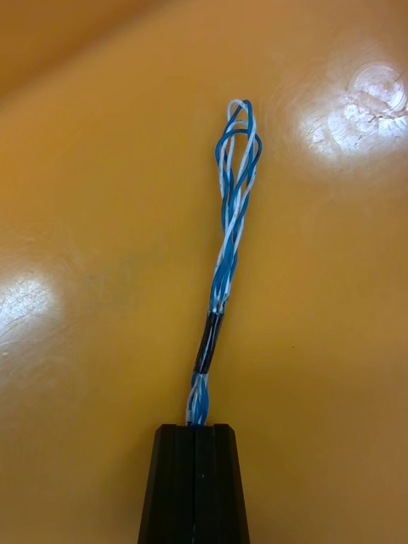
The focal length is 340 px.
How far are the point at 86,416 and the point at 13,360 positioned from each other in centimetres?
2.9

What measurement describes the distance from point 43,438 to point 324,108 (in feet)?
0.447

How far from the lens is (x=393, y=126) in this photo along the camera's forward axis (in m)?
0.103

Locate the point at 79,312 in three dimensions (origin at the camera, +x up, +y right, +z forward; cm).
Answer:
(-1.3, -3.7, 10.5)

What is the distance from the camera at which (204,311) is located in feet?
0.342

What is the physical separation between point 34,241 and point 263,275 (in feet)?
0.238

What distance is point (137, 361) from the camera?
0.105 metres

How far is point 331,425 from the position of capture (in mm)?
104

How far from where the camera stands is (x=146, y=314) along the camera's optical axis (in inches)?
4.13

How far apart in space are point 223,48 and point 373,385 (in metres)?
0.115

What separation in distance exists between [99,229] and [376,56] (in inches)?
4.00

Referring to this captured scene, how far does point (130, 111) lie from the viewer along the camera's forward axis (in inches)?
4.08

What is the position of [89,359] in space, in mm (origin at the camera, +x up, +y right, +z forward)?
(-28, -34, 105)

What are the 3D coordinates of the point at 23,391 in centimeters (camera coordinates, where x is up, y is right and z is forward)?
(-3.8, -5.5, 10.6)

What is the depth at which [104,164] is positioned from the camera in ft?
0.342

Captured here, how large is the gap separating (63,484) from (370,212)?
0.130m

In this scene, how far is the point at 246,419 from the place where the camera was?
0.344ft

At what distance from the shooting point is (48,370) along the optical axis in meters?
0.105
